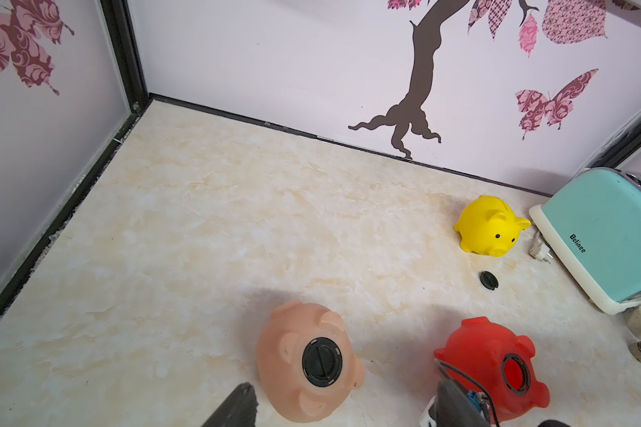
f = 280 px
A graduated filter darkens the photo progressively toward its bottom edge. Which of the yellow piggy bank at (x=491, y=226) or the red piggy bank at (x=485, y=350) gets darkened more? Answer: the red piggy bank
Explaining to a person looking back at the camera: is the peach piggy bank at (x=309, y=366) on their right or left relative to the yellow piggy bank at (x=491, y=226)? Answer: right
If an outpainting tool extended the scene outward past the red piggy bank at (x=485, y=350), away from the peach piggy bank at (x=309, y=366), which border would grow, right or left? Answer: right
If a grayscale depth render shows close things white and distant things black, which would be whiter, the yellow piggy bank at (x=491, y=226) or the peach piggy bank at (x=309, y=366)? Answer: the peach piggy bank
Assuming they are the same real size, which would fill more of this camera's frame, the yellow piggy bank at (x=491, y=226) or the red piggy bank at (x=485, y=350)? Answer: the red piggy bank
